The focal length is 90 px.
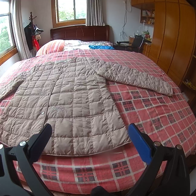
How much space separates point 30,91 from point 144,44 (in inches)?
94.01

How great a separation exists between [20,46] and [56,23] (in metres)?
1.381

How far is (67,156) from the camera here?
0.191 metres

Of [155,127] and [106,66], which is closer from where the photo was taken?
[155,127]

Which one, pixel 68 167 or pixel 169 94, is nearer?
pixel 68 167

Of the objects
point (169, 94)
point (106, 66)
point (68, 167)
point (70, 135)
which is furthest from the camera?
point (106, 66)

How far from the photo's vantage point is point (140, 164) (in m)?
0.178

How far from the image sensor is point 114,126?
10.00 inches

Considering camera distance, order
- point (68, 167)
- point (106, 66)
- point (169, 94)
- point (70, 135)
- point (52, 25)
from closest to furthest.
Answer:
point (68, 167) → point (70, 135) → point (169, 94) → point (106, 66) → point (52, 25)

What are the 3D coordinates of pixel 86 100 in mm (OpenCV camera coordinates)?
(-40, 9, 320)

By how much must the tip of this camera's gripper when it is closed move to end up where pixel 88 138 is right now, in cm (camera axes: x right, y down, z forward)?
(-1.4, 6.8, 10.1)

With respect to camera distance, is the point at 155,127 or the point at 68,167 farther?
the point at 155,127

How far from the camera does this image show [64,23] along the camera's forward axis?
2002 millimetres

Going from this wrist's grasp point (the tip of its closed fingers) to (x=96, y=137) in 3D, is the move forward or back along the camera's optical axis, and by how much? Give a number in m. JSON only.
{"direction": "forward", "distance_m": 0.102}

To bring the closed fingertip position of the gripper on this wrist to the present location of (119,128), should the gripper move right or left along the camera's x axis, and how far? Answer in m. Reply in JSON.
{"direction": "right", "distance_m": 0.071}

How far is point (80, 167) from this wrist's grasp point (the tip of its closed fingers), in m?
0.137

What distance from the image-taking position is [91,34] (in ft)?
7.550

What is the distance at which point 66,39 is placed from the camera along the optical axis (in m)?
2.303

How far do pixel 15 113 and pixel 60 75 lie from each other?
0.291 metres

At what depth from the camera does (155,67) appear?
1.932 ft

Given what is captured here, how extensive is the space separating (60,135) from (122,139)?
0.557 feet

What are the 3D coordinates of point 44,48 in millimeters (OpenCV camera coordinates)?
(-935, -900, 1270)

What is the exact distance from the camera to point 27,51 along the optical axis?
1574 mm

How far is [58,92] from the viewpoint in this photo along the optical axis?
342 millimetres

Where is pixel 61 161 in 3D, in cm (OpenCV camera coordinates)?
(-8.9, 15.9, 17.8)

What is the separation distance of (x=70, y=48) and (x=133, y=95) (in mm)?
1993

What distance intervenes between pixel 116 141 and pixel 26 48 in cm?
256.5
